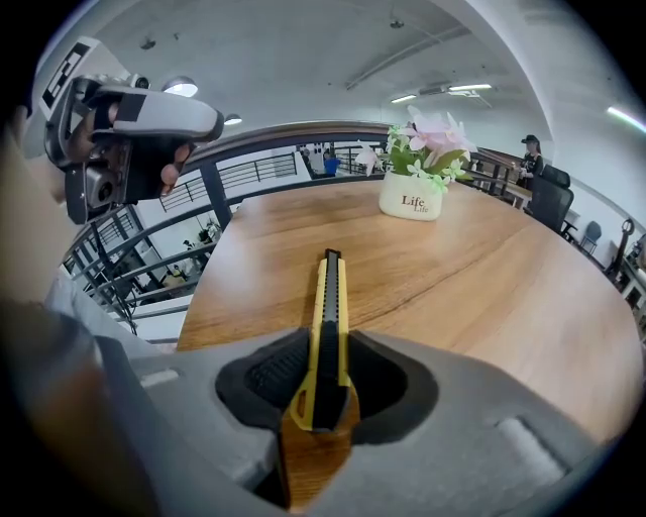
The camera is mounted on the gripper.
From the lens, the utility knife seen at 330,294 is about 0.137 metres away.
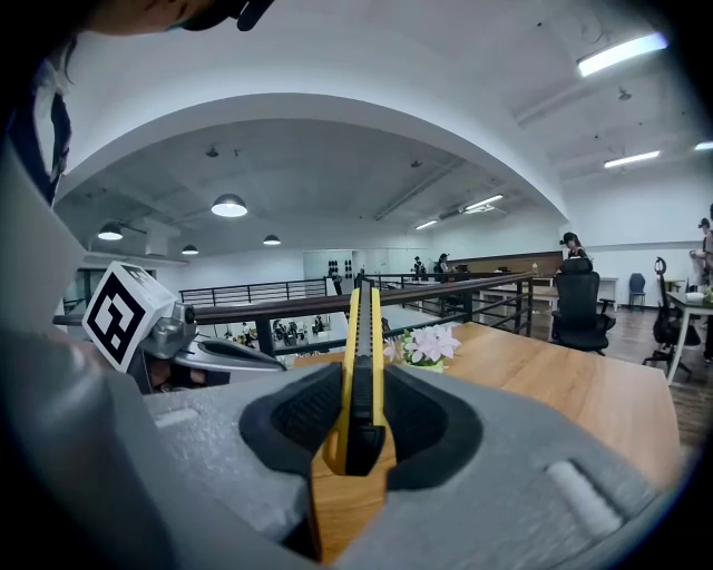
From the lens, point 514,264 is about 3.954 metres away.
